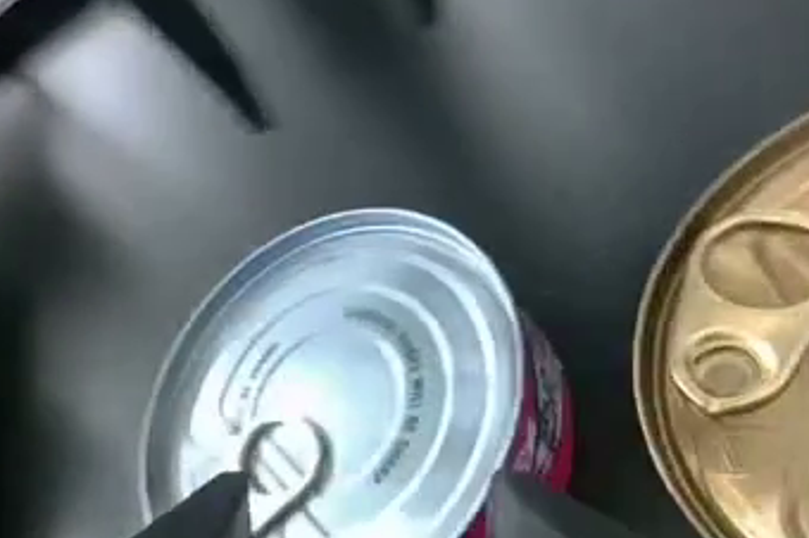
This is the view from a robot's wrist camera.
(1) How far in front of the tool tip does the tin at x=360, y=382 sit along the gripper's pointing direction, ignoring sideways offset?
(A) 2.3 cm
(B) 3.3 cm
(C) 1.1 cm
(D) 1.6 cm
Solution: (B) 3.3 cm
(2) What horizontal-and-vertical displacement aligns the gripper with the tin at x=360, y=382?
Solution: 0.1 cm left, 0.7 cm up
